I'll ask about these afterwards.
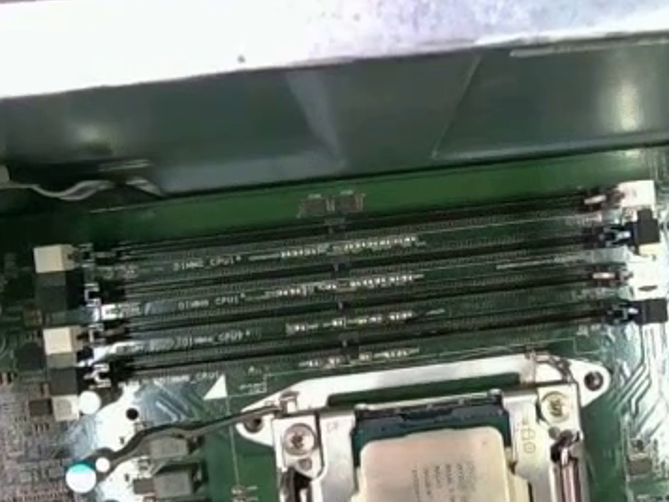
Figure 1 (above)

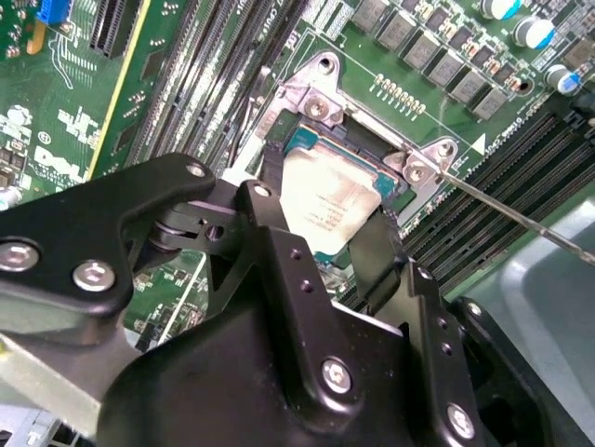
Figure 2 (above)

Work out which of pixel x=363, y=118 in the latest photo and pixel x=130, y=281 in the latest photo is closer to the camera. Pixel x=130, y=281 in the latest photo
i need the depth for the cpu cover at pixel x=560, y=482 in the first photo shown About 19.5 cm
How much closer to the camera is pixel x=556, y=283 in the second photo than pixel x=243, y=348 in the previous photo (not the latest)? 5.5 cm
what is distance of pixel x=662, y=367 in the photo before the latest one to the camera About 19.9 cm
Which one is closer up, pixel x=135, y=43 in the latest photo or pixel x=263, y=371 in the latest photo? Pixel x=263, y=371 in the latest photo
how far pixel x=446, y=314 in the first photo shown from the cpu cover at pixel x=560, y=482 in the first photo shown About 5.5 cm
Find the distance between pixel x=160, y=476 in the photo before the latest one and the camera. About 20.0 cm
